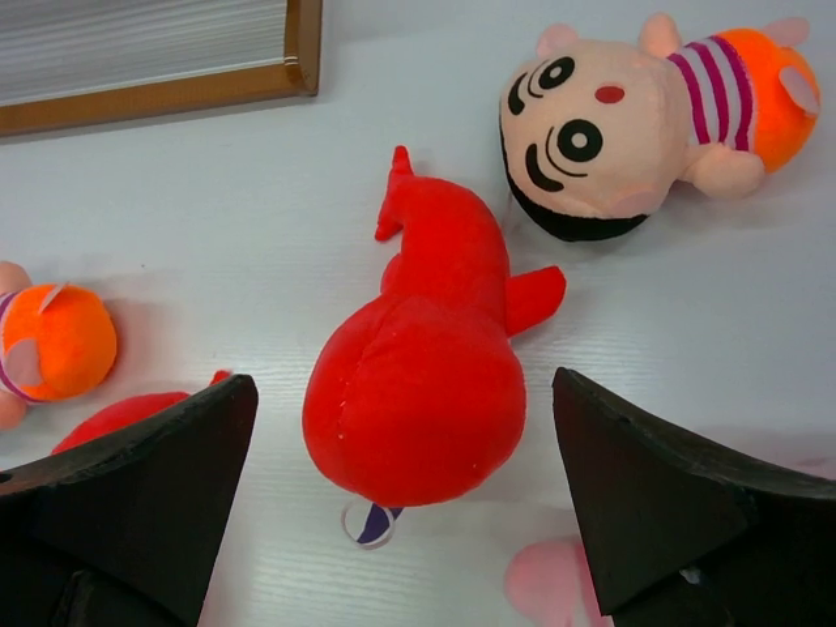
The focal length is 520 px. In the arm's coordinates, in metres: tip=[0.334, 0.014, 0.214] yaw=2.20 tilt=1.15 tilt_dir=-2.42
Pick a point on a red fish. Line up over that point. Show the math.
Red fish: pixel (413, 412)
Spot straight below the gripper: (453, 410)
Error right in the picture ≈ -0.019 m
Error up in the picture ≈ 0.000 m
Picture right, in the arm's axes = (cos(yaw), sin(yaw)) = (cos(2.20), sin(2.20)) = (-0.589, 0.808)
Picture up, in the arm's axes = (-sin(yaw), cos(yaw)) = (-0.808, -0.589)
Move = error right × picture right + error up × picture up = -0.019 × (-0.589, 0.808) + 0.000 × (-0.808, -0.589) = (0.011, -0.015) m
Target = tip + move = (0.334, 0.014) + (0.011, -0.015) = (0.345, -0.001) m
Length of the move = √(0.011² + (-0.015)²) = 0.019 m
Lined up before the move (within 0.02 m)? 0.019 < 0.02, so yes
